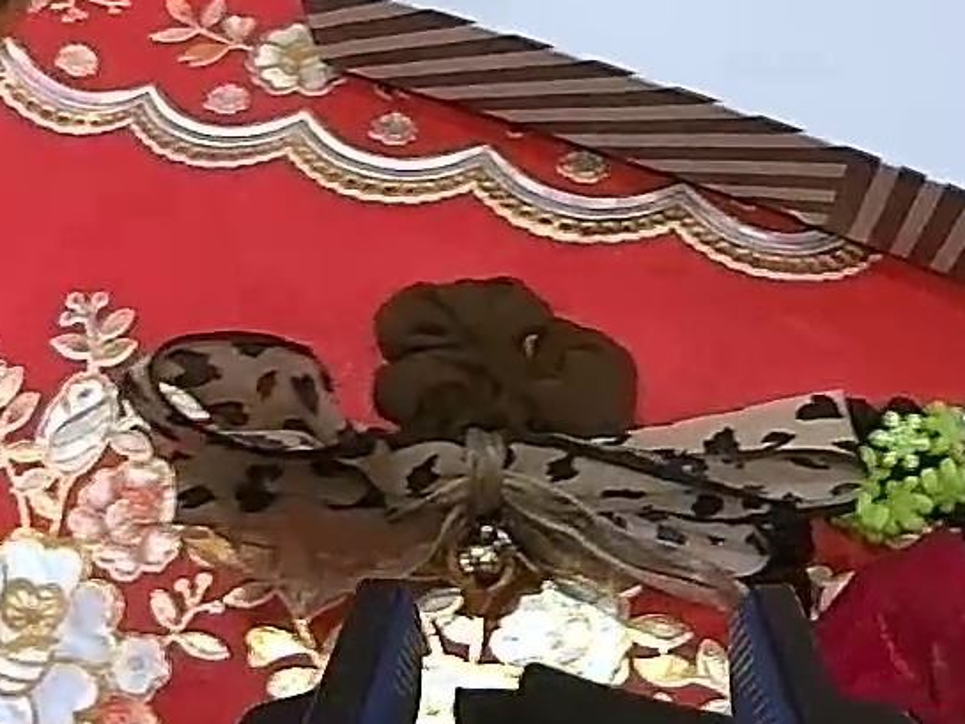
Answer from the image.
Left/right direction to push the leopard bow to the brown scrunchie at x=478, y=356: left.
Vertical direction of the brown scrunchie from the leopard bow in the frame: up
